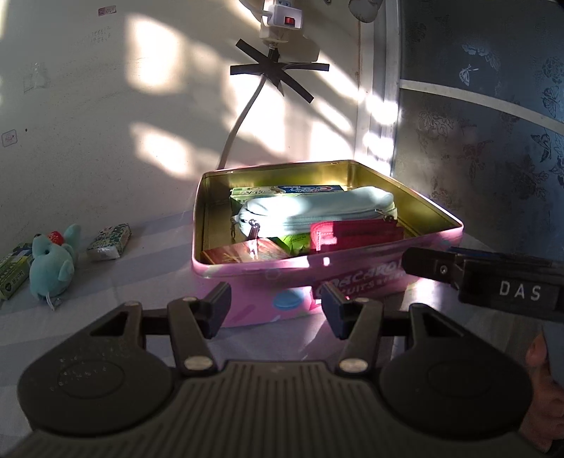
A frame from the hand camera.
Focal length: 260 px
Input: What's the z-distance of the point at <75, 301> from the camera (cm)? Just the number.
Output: 24.4
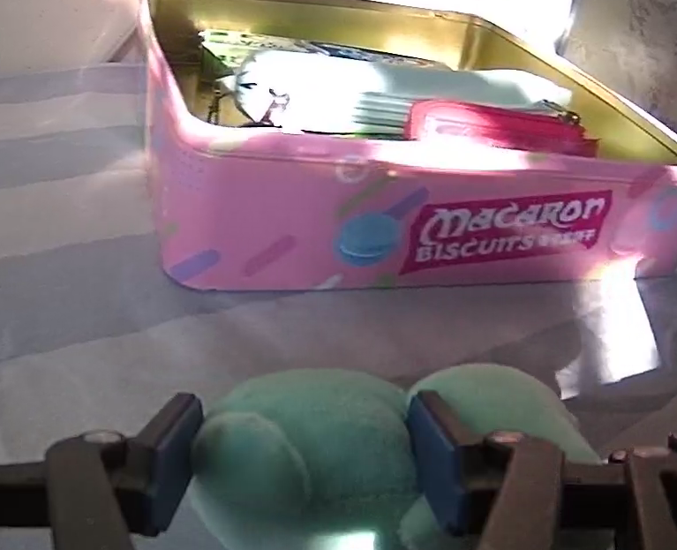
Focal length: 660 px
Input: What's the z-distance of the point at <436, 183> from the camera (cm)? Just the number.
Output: 26.8
